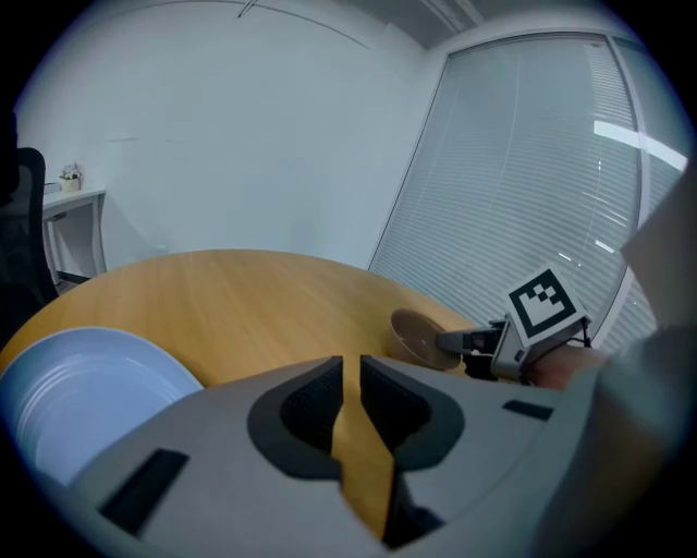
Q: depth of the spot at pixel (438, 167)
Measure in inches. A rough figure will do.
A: 26 inches
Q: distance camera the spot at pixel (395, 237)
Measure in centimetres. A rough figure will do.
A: 89 centimetres
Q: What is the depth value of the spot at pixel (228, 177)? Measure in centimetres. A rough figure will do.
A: 70 centimetres
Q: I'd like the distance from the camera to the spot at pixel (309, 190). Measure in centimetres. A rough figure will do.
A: 83 centimetres
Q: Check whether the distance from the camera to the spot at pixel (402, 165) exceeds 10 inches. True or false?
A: true
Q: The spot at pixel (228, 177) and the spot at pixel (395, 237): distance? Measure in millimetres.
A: 1006 millimetres
